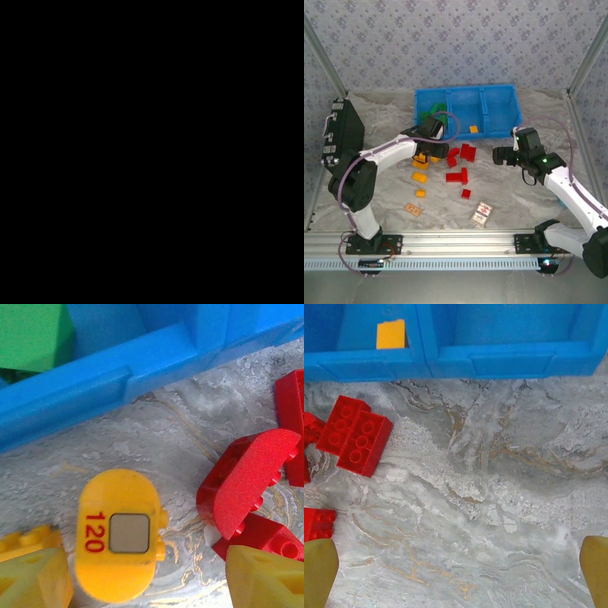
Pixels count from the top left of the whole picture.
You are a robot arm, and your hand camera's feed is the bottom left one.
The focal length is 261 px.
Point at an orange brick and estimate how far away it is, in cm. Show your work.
Pixel: (118, 535)
Edge pixels: (115, 603), (127, 470)
Size in the image = sqrt((127 - 115)^2 + (603 - 470)^2) = 134 px
True size ≈ 6.3 cm
Depth = focal length * true size / size in the image = 261 * 6.3 / 134 = 12.3 cm
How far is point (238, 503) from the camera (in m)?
0.125
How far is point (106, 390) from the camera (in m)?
0.108
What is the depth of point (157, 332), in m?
0.098
